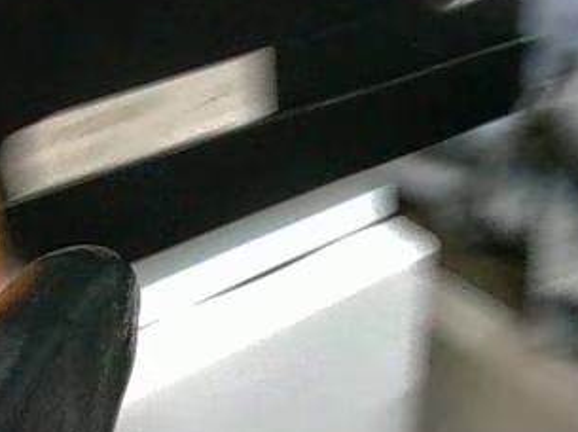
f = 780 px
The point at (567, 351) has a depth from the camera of 244 mm.
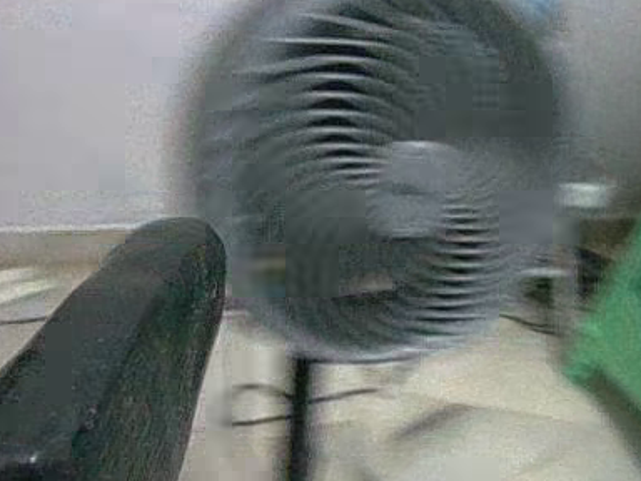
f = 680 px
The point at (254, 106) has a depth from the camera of 385 mm.
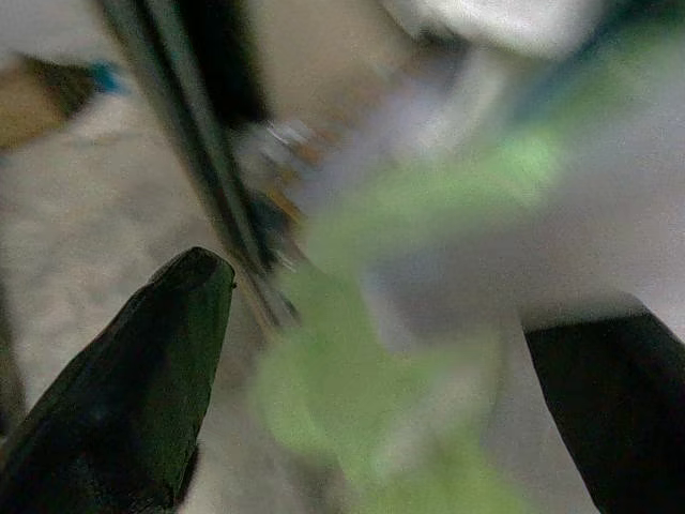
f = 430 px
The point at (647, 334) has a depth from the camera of 68 mm.
